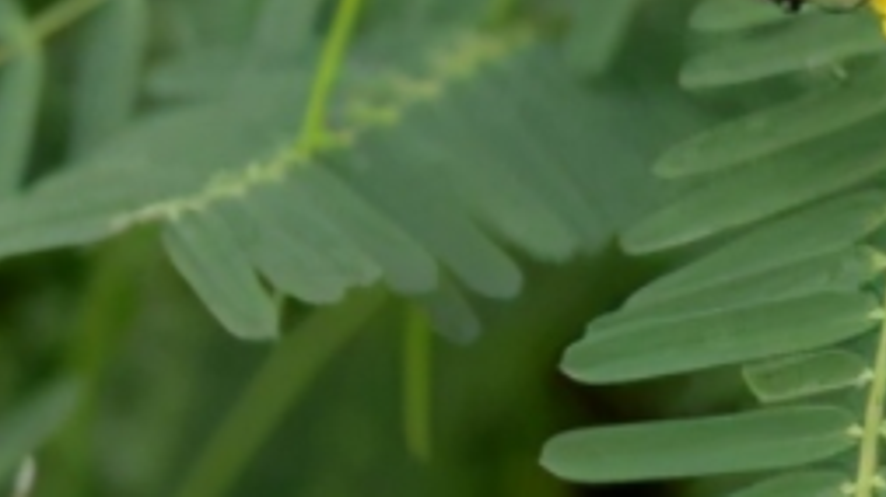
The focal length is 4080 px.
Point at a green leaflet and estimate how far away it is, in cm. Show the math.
Location: (702, 446)
Endpoints: (541, 460), (849, 432)
Size in the image = sqrt((849 - 541)^2 + (460 - 432)^2) = 309 px
True size: about 1.9 cm
Distance from the camera = focal length * true size / size in the image = 4080 * 1.9 / 309 = 25.1 cm
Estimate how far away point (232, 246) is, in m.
0.274
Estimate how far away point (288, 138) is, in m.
0.290
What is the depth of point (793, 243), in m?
0.260
